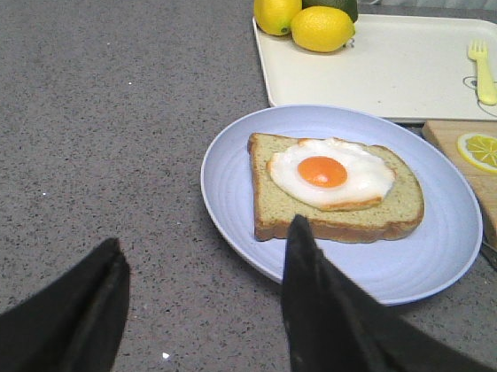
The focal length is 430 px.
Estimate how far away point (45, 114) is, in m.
0.462
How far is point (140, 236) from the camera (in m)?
0.349
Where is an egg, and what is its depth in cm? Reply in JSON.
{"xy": [330, 174], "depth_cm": 35.7}
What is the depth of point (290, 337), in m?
0.113
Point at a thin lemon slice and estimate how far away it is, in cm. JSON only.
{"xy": [476, 146], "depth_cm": 42.3}
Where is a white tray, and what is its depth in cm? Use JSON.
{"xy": [405, 69], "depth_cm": 56.8}
